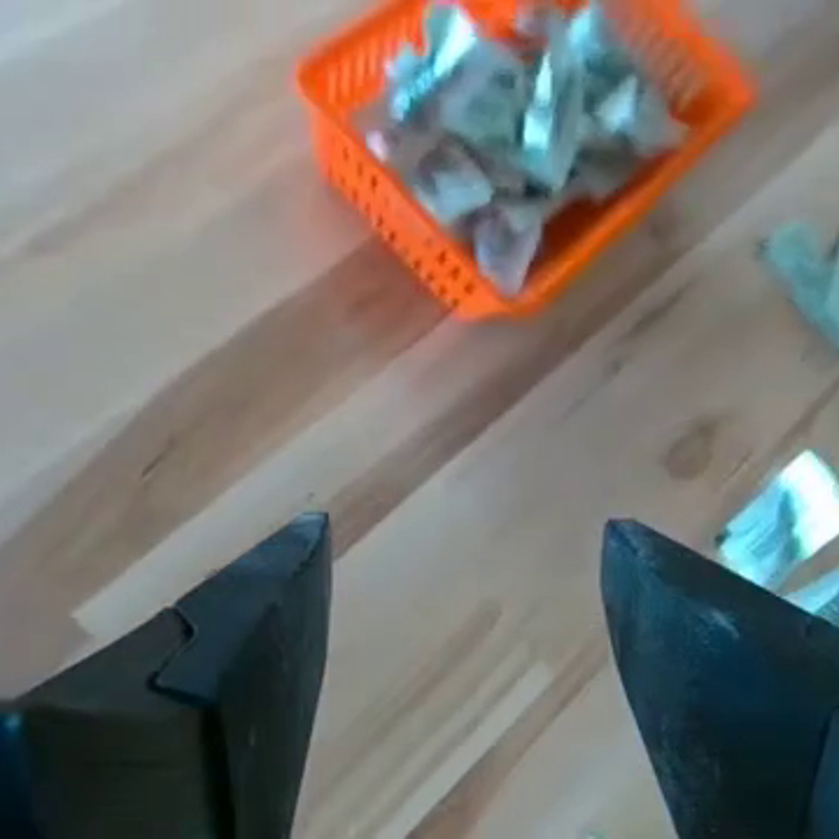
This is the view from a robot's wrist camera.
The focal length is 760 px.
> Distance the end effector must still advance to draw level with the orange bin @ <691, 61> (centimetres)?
Ignoring sideways offset, the orange bin @ <691, 61> is ahead of the fingertips along the gripper's pointing direction by 24.2 cm.
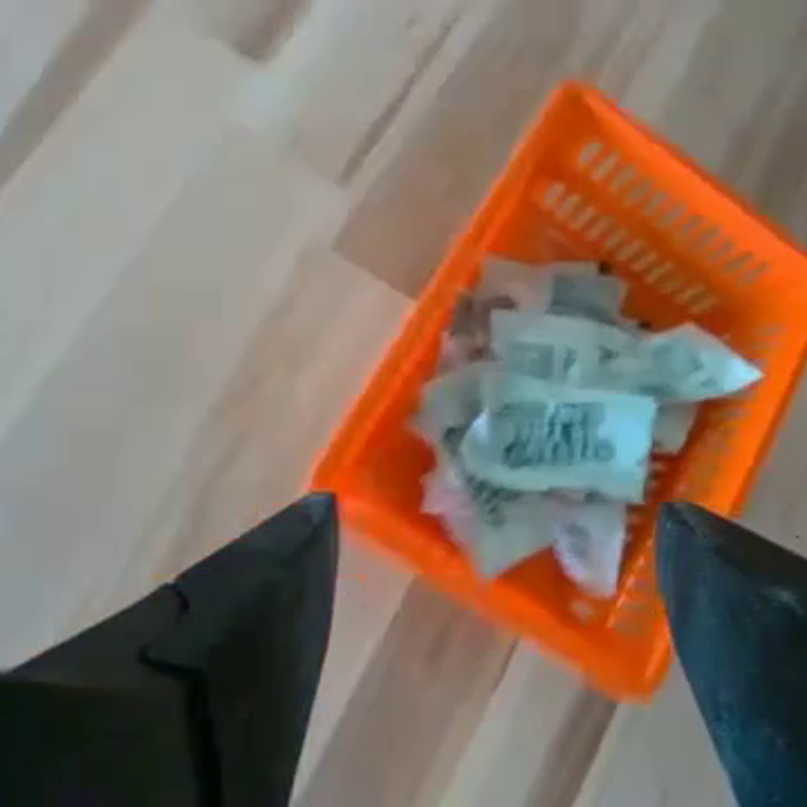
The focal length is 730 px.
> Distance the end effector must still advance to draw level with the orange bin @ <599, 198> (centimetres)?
Ignoring sideways offset, the orange bin @ <599, 198> is ahead of the fingertips along the gripper's pointing direction by 16.8 cm.
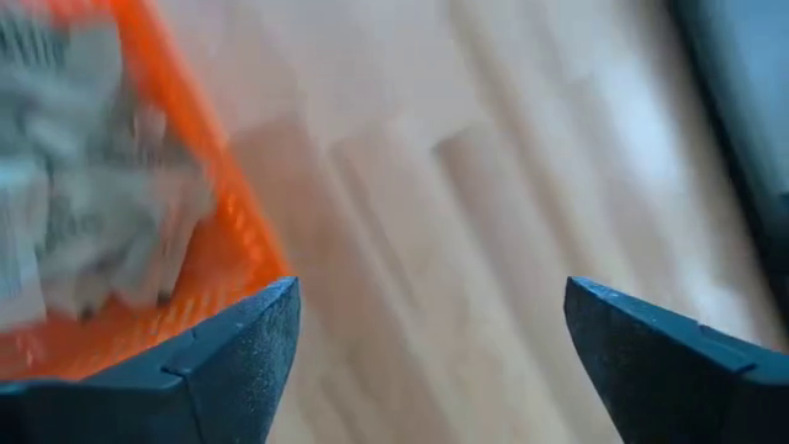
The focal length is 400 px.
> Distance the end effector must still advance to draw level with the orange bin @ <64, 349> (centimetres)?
Ignoring sideways offset, the orange bin @ <64, 349> is ahead of the fingertips along the gripper's pointing direction by 3.7 cm.
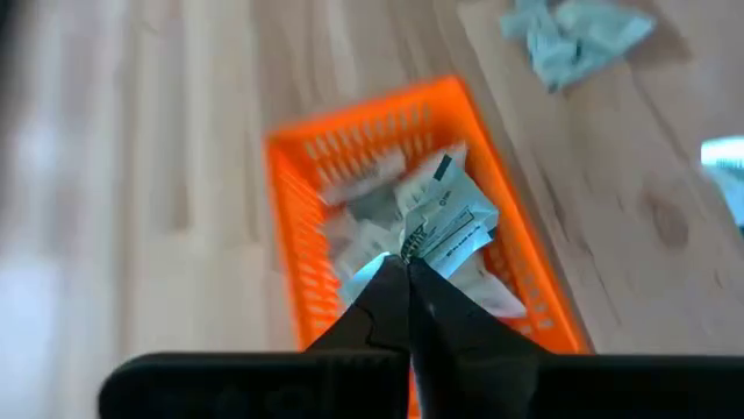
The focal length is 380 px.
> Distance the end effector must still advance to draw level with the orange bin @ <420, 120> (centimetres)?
Ignoring sideways offset, the orange bin @ <420, 120> is ahead of the fingertips along the gripper's pointing direction by 13.0 cm.
